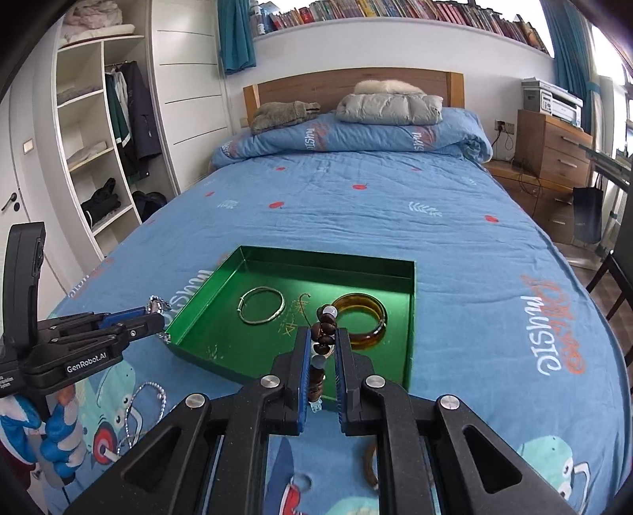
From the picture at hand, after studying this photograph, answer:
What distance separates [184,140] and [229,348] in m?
1.59

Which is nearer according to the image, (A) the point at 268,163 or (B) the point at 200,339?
(B) the point at 200,339

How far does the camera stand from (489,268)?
35.0 cm

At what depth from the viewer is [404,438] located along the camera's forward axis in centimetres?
4.7

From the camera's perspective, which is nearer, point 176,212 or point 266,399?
point 266,399

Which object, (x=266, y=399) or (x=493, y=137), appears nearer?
(x=266, y=399)

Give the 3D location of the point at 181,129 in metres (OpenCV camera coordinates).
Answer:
(-0.927, -0.926, 1.214)

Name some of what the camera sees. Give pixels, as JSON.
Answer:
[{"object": "silver chain necklace", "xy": [144, 408]}]

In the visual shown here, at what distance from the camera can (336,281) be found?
36.4cm

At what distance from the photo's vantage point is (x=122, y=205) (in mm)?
1051

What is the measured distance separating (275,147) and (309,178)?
57.3 centimetres

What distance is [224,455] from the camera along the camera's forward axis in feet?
0.13

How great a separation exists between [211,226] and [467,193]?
756 millimetres

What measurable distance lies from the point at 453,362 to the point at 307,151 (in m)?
1.24

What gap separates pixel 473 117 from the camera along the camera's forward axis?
3.349ft

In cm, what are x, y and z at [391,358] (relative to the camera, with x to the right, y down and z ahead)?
(7.7, 9.8, 25.4)

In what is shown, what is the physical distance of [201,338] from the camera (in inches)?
11.73

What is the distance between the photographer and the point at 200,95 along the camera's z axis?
1.26 m
